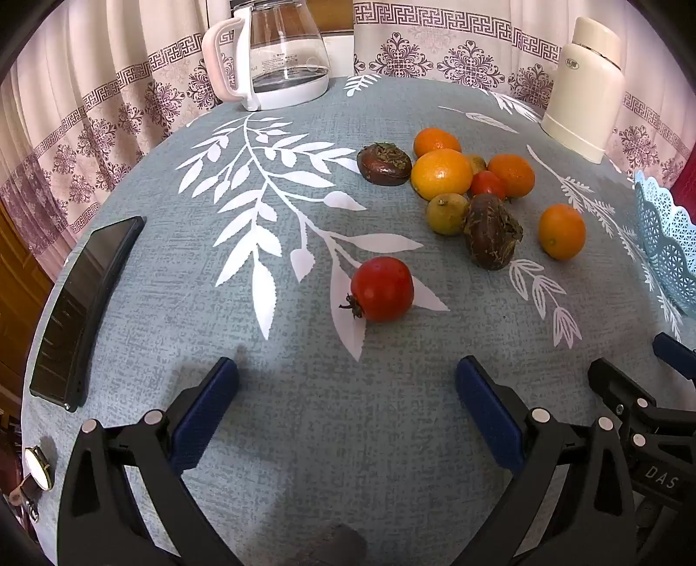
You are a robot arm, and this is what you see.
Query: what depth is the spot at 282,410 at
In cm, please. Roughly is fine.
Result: 10
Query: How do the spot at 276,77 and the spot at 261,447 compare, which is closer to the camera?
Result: spot at 261,447
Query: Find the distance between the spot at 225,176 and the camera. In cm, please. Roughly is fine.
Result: 21
